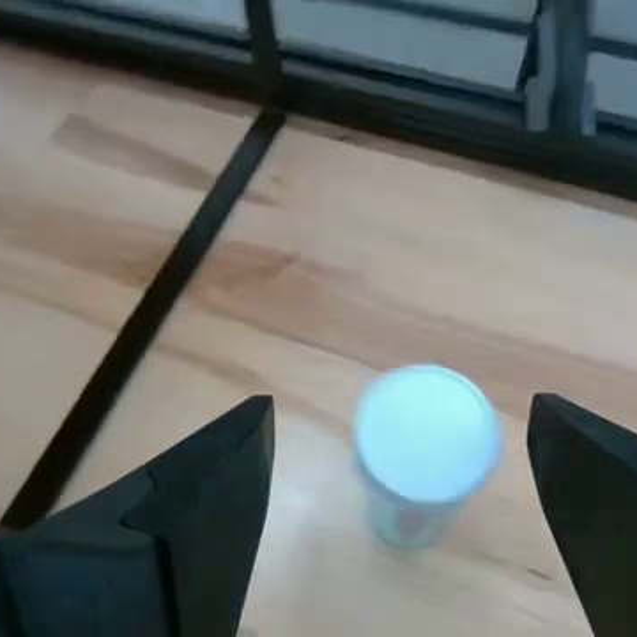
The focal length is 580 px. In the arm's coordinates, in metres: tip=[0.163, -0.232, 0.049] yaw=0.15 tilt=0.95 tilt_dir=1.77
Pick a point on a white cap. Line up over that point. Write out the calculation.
White cap: at (427, 427)
Spot straight below the gripper: (404, 419)
Error right in the picture ≈ 0.003 m
Error up in the picture ≈ -0.005 m
Picture right, in the arm's axes = (cos(yaw), sin(yaw)) = (cos(0.15), sin(0.15)) = (0.989, 0.149)
Picture up, in the arm's axes = (-sin(yaw), cos(yaw)) = (-0.149, 0.989)
Move = error right · picture right + error up · picture up = 0.003 · (0.989, 0.149) + (-0.005) · (-0.149, 0.989) = (0.004, -0.004) m
Goal = tip + move = (0.163, -0.232) + (0.004, -0.004) = (0.167, -0.236) m
Distance to move = √(0.004² + (-0.004)²) = 0.006 m
Lined up before the move (within 0.02 m)? 0.006 < 0.02, so yes
